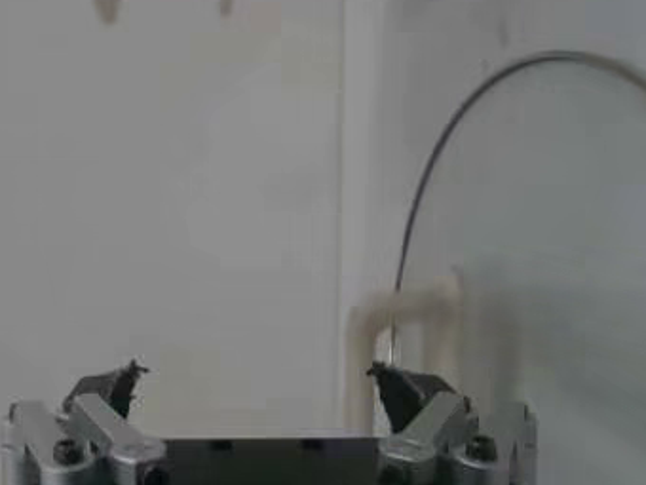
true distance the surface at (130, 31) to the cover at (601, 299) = 47 centimeters
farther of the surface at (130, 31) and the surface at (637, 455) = The surface at (130, 31)
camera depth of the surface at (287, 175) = 58 centimeters
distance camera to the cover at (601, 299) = 23 centimeters
